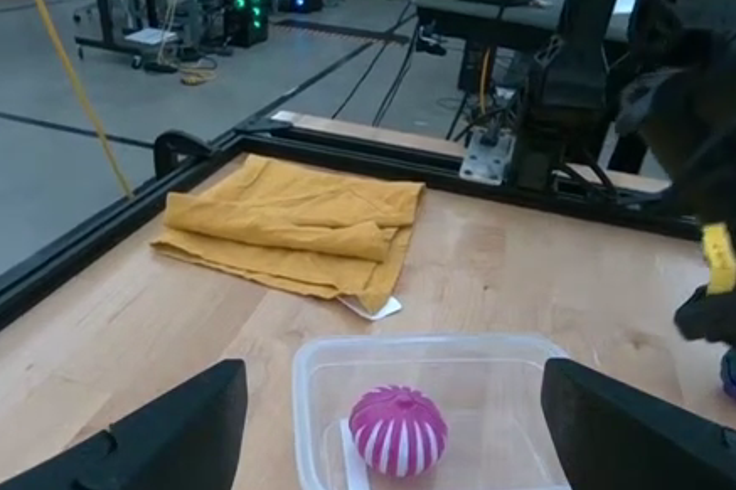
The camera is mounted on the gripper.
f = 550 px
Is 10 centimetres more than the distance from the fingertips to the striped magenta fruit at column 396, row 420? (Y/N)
N

